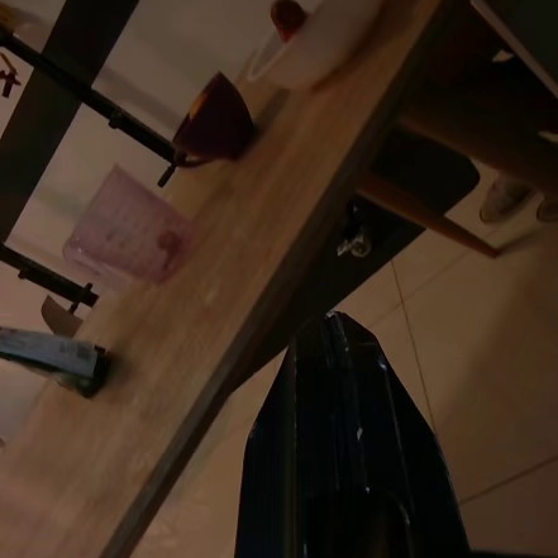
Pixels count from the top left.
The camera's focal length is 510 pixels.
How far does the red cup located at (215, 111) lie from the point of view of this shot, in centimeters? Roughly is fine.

47 cm

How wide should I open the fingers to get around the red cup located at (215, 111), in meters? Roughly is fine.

0.07 m

